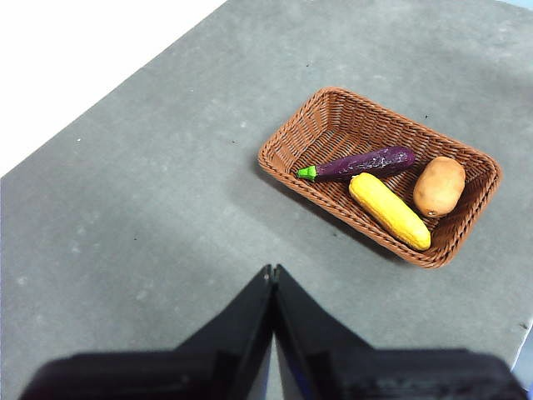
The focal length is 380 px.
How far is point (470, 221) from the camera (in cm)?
45.2
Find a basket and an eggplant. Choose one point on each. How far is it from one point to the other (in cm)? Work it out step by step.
Basket: pixel (337, 124), depth ≈ 63.1 cm
Eggplant: pixel (386, 162), depth ≈ 54.1 cm
Gap across the image ≈ 9.0 cm
Depth gap = 63.1 - 54.1 = 9.0 cm
Distance = √(gap across the image² + depth gap²) = √(9.0² + 9.0²) = 12.7 cm
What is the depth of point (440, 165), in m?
0.517
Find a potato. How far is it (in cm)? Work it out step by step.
Position in the image: (439, 187)
Opposite edges: (426, 215), (452, 159)
Size in pixels = √((452 - 426)² + (215 - 159)²) = 62 px
Real size ≈ 8.8 cm
Depth = focal length · real size / size in pixels = 380 · 8.8 / 62 = 53.9 cm
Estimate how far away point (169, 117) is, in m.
0.706
